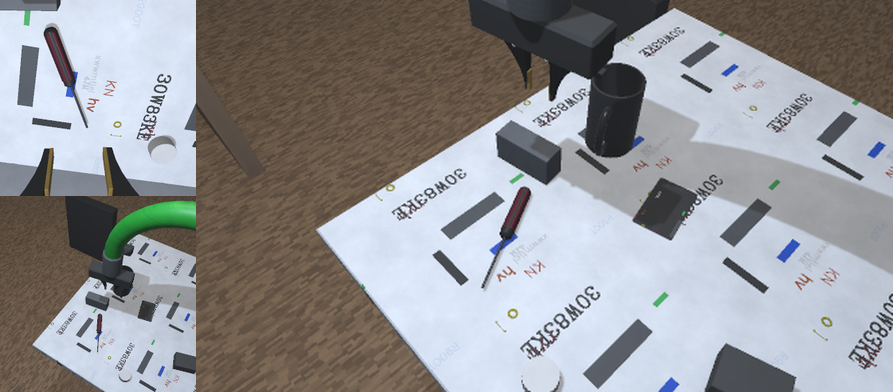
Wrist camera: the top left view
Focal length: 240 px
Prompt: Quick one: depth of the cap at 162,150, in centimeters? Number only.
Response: 35.7

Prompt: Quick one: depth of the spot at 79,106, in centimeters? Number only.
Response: 31.9

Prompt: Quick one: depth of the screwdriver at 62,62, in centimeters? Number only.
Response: 27.9

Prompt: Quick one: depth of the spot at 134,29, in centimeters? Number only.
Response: 28.2

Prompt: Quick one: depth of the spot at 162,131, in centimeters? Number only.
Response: 36.2

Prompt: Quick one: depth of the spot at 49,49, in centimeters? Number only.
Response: 27.5

